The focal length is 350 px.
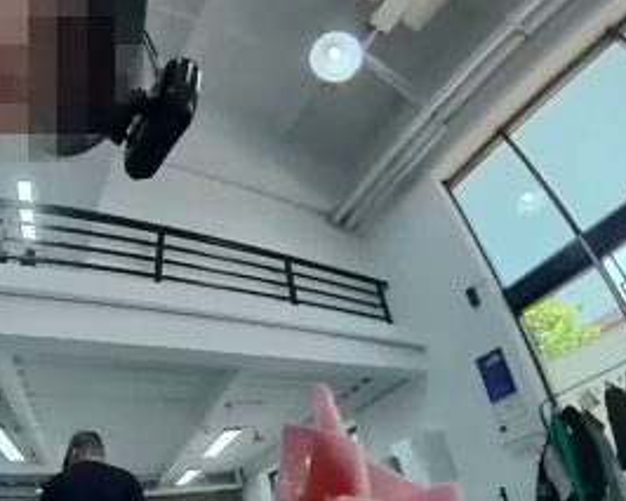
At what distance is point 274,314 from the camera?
2.97 m

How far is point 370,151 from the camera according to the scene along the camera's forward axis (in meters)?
5.66

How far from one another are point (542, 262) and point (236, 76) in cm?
420.0

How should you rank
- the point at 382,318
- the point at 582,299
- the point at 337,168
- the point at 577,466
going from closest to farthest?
1. the point at 577,466
2. the point at 582,299
3. the point at 382,318
4. the point at 337,168

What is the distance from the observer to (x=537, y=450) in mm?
2289

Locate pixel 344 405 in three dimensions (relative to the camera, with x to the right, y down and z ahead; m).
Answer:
(0.424, 2.089, 4.493)

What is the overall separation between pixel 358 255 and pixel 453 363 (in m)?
2.03

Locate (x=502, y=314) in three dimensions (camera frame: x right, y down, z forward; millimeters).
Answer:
(1792, 519, 3081)

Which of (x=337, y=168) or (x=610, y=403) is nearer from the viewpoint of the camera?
(x=610, y=403)

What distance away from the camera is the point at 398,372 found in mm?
3467

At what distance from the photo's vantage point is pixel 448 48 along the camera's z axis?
453.1 centimetres

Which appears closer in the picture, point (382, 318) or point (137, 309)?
point (137, 309)

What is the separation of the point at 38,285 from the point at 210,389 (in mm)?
2019

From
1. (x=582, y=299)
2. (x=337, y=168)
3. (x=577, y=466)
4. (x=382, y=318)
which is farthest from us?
(x=337, y=168)

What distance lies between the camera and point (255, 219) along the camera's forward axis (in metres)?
4.41

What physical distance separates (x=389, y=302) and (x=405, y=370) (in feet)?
3.69

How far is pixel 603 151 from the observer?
299.7 centimetres

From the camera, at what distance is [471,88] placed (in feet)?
12.75

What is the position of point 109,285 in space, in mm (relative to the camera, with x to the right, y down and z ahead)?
(-1443, 179, 2396)

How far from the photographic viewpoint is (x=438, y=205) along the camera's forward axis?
4.22m

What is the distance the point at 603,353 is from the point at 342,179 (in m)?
4.31

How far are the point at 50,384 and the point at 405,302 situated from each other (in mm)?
3924

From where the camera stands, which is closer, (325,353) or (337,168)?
(325,353)
